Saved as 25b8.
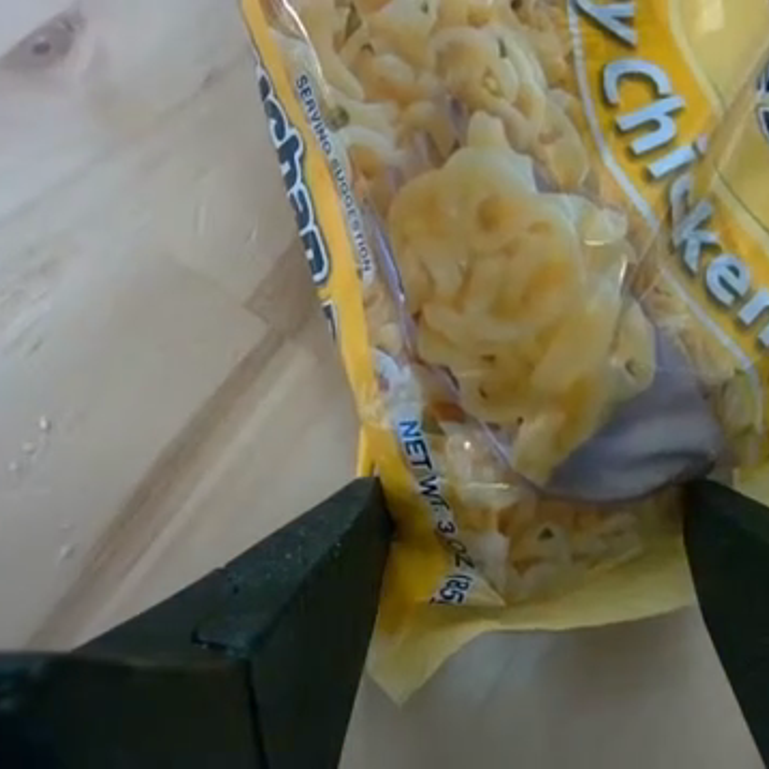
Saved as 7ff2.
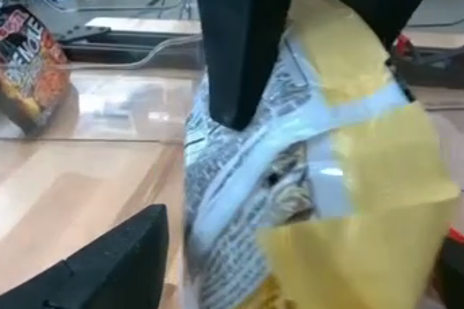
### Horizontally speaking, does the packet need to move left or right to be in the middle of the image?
Right.

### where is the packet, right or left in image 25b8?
Right.

